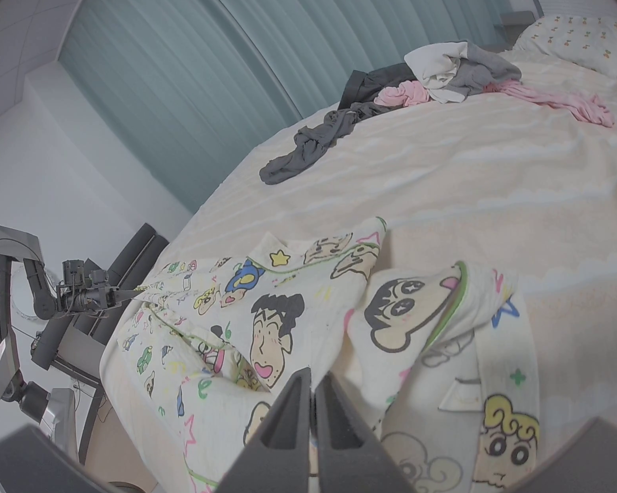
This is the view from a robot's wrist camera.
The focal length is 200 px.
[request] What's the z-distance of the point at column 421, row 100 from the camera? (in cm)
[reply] 37.8 cm
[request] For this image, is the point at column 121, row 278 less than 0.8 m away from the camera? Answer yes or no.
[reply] no
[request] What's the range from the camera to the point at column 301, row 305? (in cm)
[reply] 10.8 cm
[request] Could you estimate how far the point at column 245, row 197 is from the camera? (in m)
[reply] 0.512 m
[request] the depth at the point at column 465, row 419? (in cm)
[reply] 6.2 cm
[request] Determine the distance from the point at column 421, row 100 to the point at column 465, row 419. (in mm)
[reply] 552 mm
